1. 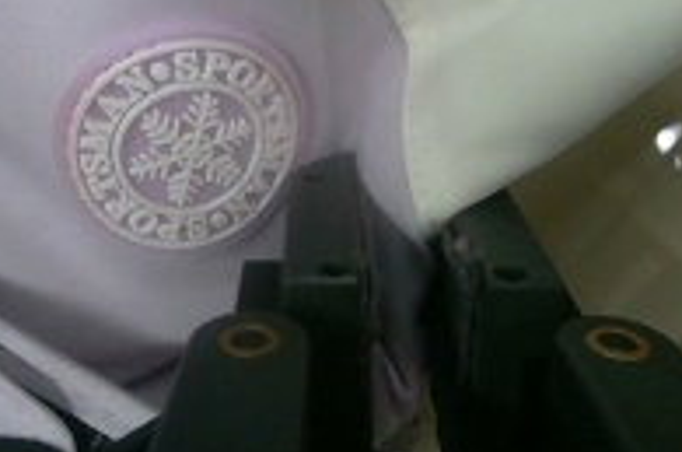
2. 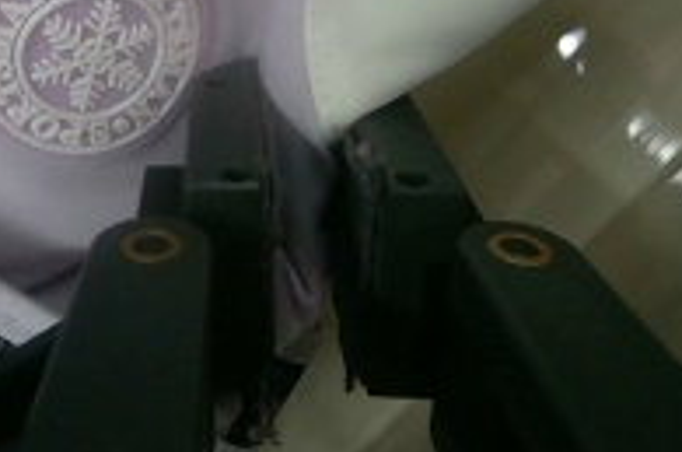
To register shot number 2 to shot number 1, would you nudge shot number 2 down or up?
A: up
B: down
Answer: B: down
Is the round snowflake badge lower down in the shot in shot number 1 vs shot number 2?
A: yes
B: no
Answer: A: yes
